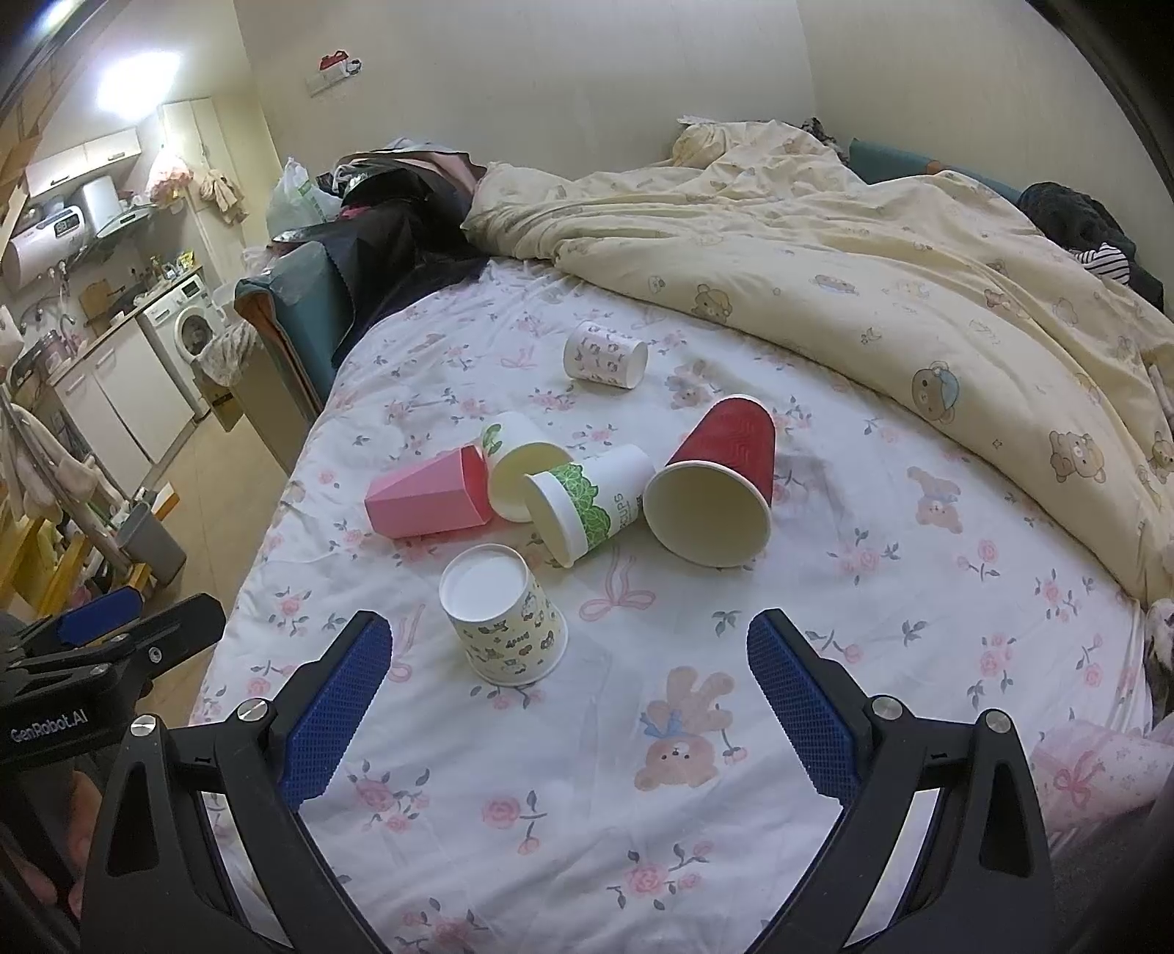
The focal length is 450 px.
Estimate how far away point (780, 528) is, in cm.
30.9
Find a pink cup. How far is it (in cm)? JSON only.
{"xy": [430, 500], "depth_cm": 33.5}
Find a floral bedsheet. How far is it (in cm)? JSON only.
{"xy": [844, 646], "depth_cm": 23.1}
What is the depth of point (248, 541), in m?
1.171
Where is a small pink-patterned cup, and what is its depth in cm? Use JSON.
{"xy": [606, 355], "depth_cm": 45.2}
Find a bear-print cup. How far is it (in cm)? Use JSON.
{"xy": [507, 624], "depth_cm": 23.2}
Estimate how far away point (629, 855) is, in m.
0.169
